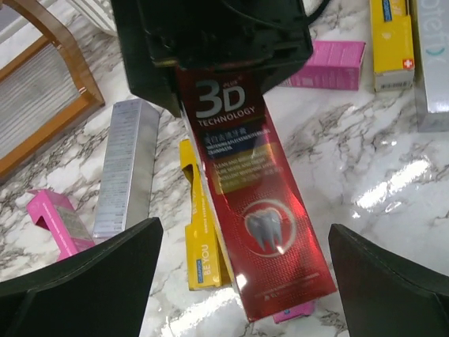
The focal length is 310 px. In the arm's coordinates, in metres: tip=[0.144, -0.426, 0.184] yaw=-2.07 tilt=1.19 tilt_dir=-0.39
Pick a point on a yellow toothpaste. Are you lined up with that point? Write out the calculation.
Yellow toothpaste: at (390, 19)
Where the gripper would land, going straight down: (260, 243)
Gap right in the picture ~ 0.115 m
Gap up in the picture ~ 0.234 m
Picture right, in the arm's axes = (cos(yaw), sin(yaw)) = (cos(-2.07), sin(-2.07)) = (-0.479, -0.878)
Picture up, in the arm's axes = (-sin(yaw), cos(yaw)) = (0.878, -0.479)
Move = gap right * picture right + gap up * picture up = 0.115 * (-0.479, -0.878) + 0.234 * (0.878, -0.479) = (0.150, -0.213) m
New position = tip + move = (0.144, -0.426) + (0.150, -0.213) = (0.294, -0.639) m
Distance to move = sqrt(0.150**2 + (-0.213)**2) = 0.261 m
Lined up (within 0.02 m)? 0.261 >= 0.02, so no
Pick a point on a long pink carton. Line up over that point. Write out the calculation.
Long pink carton: at (333, 67)
Where the gripper would land, going straight down: (260, 243)
Gap right in the picture ~ 0.054 m
Gap up in the picture ~ 0.187 m
Picture right, in the arm's axes = (cos(yaw), sin(yaw)) = (cos(-2.07), sin(-2.07)) = (-0.479, -0.878)
Picture up, in the arm's axes = (-sin(yaw), cos(yaw)) = (0.878, -0.479)
Move = gap right * picture right + gap up * picture up = 0.054 * (-0.479, -0.878) + 0.187 * (0.878, -0.479) = (0.138, -0.137) m
New position = tip + move = (0.144, -0.426) + (0.138, -0.137) = (0.282, -0.563) m
Distance to move = sqrt(0.138**2 + (-0.137)**2) = 0.194 m
Lined up to begin with (within 0.02 m)? 0.194 >= 0.02, so no
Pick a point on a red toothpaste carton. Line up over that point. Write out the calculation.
Red toothpaste carton: at (277, 261)
Where the gripper would land, going straight down: (260, 243)
Gap right in the picture ~ 0.009 m
Gap up in the picture ~ -0.010 m
Picture right, in the arm's axes = (cos(yaw), sin(yaw)) = (cos(-2.07), sin(-2.07)) = (-0.479, -0.878)
Picture up, in the arm's axes = (-sin(yaw), cos(yaw)) = (0.878, -0.479)
Move = gap right * picture right + gap up * picture up = 0.009 * (-0.479, -0.878) + (-0.010) * (0.878, -0.479) = (-0.013, -0.003) m
New position = tip + move = (0.144, -0.426) + (-0.013, -0.003) = (0.131, -0.429) m
Distance to move = sqrt((-0.013)**2 + (-0.003)**2) = 0.013 m
Lined up to begin with (within 0.02 m)? 0.013 < 0.02, so yes
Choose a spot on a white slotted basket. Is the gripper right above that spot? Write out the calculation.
White slotted basket: at (104, 21)
Where the gripper would land, going straight down: (260, 243)
Gap right in the picture ~ -0.236 m
Gap up in the picture ~ 0.322 m
Picture right, in the arm's axes = (cos(yaw), sin(yaw)) = (cos(-2.07), sin(-2.07)) = (-0.479, -0.878)
Picture up, in the arm's axes = (-sin(yaw), cos(yaw)) = (0.878, -0.479)
Move = gap right * picture right + gap up * picture up = -0.236 * (-0.479, -0.878) + 0.322 * (0.878, -0.479) = (0.396, 0.053) m
New position = tip + move = (0.144, -0.426) + (0.396, 0.053) = (0.540, -0.373) m
Distance to move = sqrt(0.396**2 + 0.053**2) = 0.400 m
Lined up (within 0.02 m)? 0.400 >= 0.02, so no
